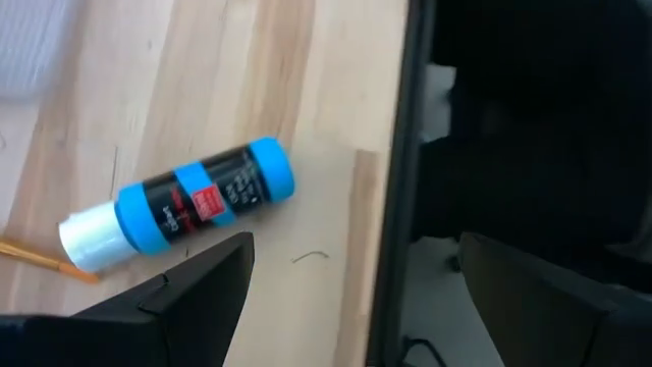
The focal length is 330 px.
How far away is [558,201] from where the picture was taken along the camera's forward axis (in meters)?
0.37

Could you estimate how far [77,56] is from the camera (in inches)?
6.51

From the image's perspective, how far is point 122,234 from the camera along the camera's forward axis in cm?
14.1

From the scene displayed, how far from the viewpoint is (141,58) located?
174 millimetres

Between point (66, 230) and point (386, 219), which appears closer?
point (66, 230)

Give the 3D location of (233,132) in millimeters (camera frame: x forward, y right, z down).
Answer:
(186, -54, -31)

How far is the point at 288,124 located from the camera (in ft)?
0.65

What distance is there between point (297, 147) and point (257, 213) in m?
0.05

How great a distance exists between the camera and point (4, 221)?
15.1 cm

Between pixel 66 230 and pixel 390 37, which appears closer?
pixel 66 230

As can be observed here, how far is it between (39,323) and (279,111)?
6.70 inches

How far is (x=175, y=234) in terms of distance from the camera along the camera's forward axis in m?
0.15

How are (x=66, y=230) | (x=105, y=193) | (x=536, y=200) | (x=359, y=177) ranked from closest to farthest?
(x=66, y=230) < (x=105, y=193) < (x=359, y=177) < (x=536, y=200)

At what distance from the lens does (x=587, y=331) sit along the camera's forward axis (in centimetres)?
6.1

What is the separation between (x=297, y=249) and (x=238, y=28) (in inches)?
5.27

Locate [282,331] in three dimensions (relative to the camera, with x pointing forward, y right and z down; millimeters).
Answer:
(186, -26, 82)

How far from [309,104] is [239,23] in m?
0.06

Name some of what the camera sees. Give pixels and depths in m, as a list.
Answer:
- thin brush (37, 258): 0.151 m
